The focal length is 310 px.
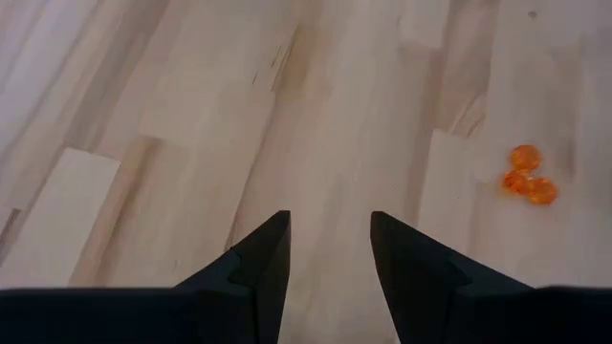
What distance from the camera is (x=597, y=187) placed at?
0.281 metres

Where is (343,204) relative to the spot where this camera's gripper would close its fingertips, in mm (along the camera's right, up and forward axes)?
(18, -5, 136)

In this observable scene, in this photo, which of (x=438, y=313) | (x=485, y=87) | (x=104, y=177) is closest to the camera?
(x=438, y=313)

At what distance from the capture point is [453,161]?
0.267m

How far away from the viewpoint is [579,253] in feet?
0.866

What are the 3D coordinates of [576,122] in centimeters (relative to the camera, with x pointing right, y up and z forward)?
(25.7, 5.0, 29.4)

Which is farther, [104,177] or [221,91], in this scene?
[221,91]

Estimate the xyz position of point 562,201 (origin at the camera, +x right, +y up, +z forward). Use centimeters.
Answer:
(22.7, -2.3, 27.3)

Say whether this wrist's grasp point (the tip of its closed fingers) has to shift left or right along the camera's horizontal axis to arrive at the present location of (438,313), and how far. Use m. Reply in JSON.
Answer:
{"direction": "right", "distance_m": 0.017}

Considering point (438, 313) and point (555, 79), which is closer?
point (438, 313)

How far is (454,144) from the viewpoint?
0.890ft

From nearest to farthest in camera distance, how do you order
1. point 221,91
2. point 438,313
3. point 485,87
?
point 438,313 → point 221,91 → point 485,87

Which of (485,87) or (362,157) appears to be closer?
(362,157)

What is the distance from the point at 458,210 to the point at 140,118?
267 mm

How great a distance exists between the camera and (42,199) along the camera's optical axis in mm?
217

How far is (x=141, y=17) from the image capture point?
0.846ft

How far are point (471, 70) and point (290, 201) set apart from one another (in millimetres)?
213

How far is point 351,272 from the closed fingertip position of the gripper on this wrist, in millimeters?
139

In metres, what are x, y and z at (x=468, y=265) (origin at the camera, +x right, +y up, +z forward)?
(0.036, -0.020, 0.068)

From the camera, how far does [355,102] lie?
10.52 inches

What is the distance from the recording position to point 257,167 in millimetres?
243

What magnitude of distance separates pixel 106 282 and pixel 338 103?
22.0 cm

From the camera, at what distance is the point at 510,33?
307mm

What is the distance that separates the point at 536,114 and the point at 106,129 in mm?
375

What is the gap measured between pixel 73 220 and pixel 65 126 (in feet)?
0.235

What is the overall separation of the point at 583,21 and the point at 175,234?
45.0 cm

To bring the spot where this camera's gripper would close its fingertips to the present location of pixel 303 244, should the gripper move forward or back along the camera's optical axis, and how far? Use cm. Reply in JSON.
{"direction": "forward", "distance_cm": 12.5}
